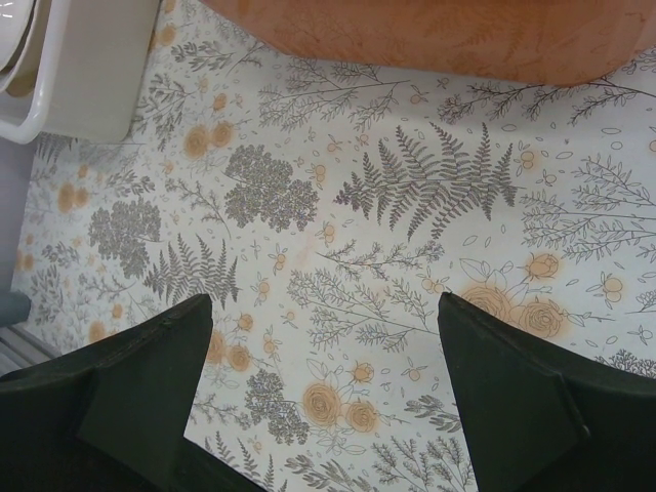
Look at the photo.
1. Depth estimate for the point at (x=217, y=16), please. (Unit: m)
0.470 meters
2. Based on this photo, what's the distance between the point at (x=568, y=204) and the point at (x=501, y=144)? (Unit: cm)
6.7 centimeters
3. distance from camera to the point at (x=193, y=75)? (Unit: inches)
19.0 inches
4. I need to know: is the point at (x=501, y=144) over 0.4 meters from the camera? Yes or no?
no
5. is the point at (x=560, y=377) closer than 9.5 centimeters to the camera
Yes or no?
yes
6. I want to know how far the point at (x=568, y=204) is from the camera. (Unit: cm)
28.8 centimeters
